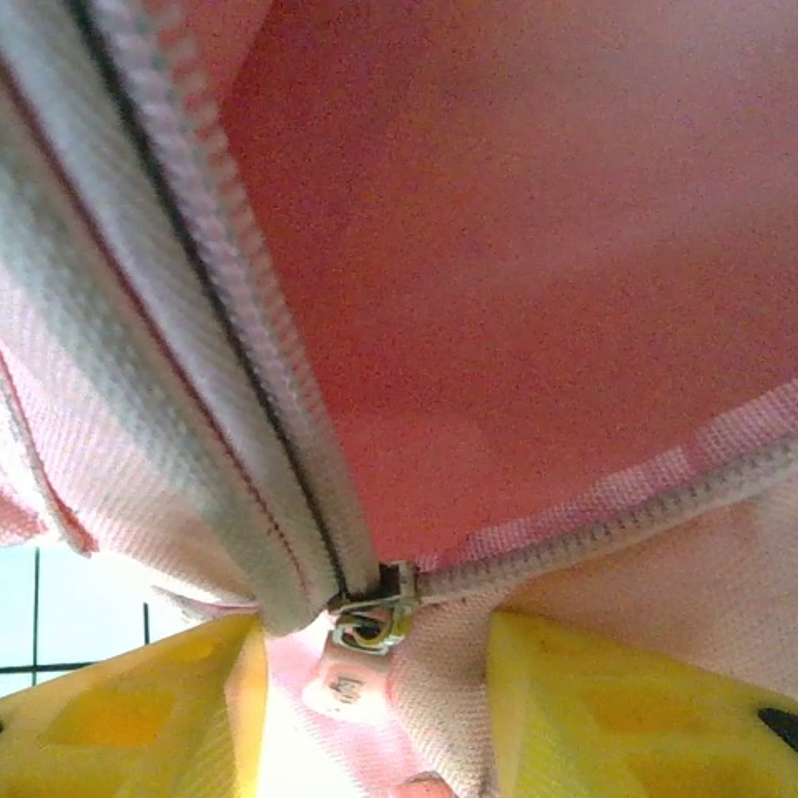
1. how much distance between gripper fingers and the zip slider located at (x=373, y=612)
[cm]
0.6 cm
